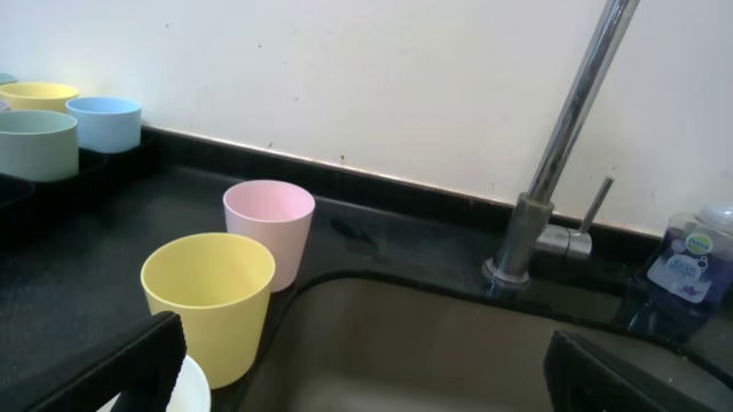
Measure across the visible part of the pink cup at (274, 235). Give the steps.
Real size ≈ 6.6 cm
Endpoints: (226, 223), (305, 244)
Size in pixels = √((305 - 226)² + (244 - 223)²) = 82 px
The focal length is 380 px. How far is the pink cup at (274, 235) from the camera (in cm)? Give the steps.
Distance from the camera = focal length × real size / size in pixels = 380 × 6.6 / 82 = 30.6 cm
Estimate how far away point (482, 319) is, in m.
0.369
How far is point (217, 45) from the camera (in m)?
0.476
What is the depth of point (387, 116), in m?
0.486
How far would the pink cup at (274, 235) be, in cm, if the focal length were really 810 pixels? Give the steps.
Distance from the camera = focal length × real size / size in pixels = 810 × 6.6 / 82 = 65.2 cm
